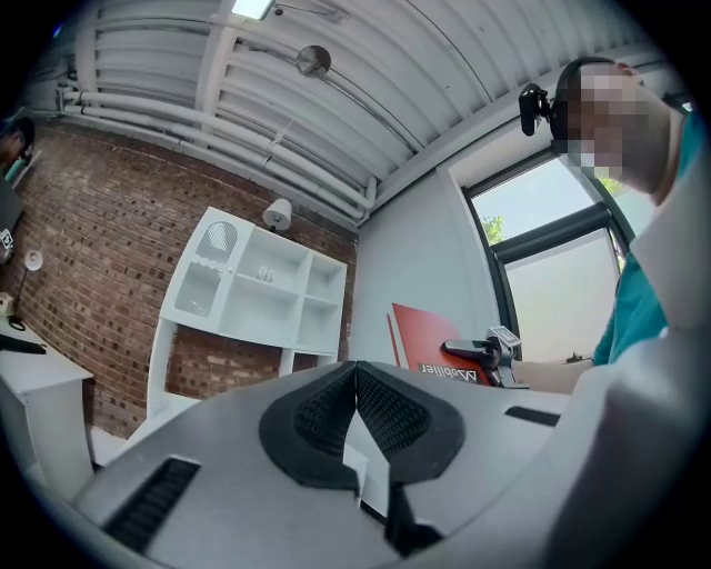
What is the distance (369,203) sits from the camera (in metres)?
1.385

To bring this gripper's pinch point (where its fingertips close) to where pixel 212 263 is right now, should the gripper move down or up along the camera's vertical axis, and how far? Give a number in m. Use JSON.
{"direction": "up", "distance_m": 0.151}

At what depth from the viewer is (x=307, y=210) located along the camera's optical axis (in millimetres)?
1510

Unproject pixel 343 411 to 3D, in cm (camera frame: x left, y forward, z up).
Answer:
(0.7, 9.0, -8.1)

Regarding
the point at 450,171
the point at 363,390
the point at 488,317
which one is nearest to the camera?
the point at 363,390

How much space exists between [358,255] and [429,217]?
812mm

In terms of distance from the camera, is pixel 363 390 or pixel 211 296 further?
pixel 211 296

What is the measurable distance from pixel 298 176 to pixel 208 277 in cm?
100.3

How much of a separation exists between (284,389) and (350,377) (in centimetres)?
4.1

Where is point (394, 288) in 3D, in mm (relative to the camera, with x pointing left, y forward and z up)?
(-295, 1228, -37)

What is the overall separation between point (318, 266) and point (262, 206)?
2.400 feet

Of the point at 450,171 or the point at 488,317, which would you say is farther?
the point at 450,171

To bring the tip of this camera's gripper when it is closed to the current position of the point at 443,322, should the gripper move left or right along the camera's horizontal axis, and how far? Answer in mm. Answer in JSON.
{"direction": "right", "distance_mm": 202}

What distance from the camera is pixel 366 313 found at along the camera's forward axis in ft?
4.560

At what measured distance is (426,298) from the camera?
1.008m

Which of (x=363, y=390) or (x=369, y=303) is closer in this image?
(x=363, y=390)

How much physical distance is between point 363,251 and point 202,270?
1337 millimetres

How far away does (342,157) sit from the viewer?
4.402 ft

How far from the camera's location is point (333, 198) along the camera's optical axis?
4.441 feet

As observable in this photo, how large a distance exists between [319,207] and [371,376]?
5.473 feet

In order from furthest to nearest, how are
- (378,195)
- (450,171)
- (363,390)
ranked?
1. (378,195)
2. (450,171)
3. (363,390)

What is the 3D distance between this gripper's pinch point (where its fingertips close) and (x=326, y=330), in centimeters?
109.1

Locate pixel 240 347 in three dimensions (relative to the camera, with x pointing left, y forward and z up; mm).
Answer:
(750, 932, -418)

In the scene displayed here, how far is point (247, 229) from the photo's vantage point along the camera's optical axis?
838mm

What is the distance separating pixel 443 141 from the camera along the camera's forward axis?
102.8 cm

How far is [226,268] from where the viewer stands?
72.6cm

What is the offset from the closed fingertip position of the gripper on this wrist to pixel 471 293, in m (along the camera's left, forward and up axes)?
(-0.611, 0.679, -0.003)
